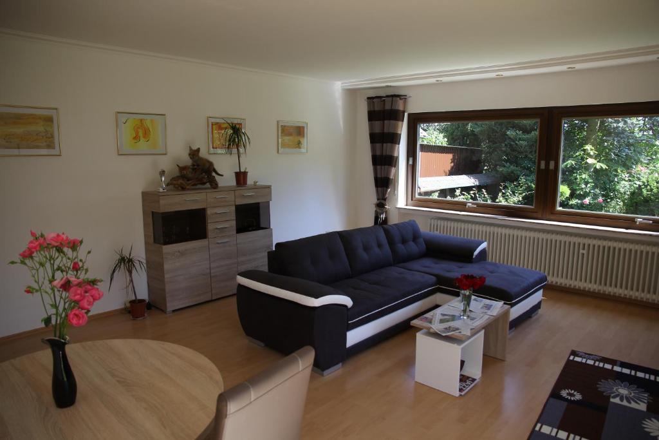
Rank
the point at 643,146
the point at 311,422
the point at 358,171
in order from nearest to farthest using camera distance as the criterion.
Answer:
the point at 311,422
the point at 643,146
the point at 358,171

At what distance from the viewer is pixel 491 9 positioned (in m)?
3.05

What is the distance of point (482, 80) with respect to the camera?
18.6 feet

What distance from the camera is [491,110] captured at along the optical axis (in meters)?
5.77

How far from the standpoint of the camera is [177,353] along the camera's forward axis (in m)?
1.96

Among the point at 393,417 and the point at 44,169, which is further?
the point at 44,169

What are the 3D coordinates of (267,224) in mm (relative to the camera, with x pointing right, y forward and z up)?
(-727, 5410, -53)

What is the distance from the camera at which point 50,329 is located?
4.15 meters

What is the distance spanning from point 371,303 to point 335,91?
151 inches

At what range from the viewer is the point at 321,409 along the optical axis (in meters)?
2.92

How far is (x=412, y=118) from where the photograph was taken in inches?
259

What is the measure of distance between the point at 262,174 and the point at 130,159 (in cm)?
165

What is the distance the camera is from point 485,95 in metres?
5.68

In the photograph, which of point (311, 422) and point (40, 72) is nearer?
point (311, 422)

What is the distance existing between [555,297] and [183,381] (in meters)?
4.49

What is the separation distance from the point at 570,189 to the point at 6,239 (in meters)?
5.70

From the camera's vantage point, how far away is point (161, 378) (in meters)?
1.78

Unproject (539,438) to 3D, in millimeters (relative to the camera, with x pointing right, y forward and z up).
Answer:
(1198, 2637, -1244)

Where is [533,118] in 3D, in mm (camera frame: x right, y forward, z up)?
(2409, 5469, 1203)

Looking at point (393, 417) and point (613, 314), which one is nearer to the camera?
point (393, 417)

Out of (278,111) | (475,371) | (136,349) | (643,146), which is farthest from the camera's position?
(278,111)

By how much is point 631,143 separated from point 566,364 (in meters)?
2.75

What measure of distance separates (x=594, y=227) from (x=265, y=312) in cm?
372
